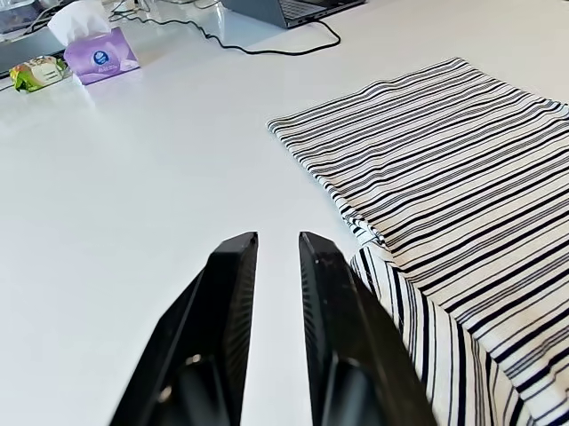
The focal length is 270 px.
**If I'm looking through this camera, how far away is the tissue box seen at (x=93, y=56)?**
53.1 cm or so.

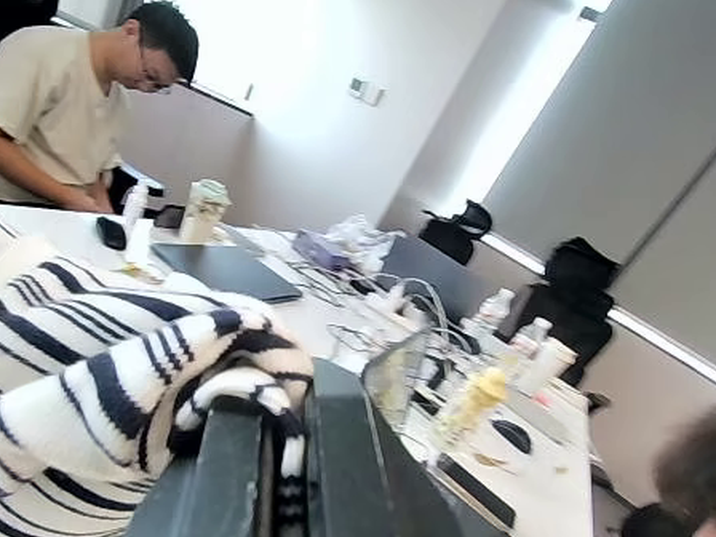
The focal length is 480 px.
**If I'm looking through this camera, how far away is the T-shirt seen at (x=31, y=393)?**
6.7 cm or so.

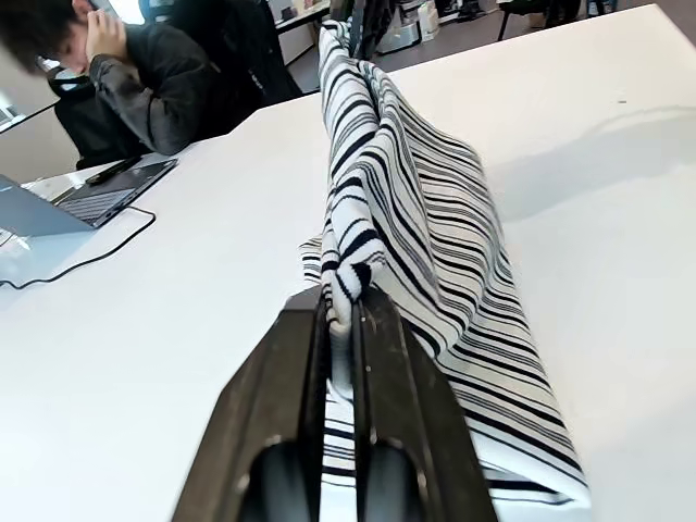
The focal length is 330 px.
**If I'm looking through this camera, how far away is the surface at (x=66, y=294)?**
46.5 cm or so.

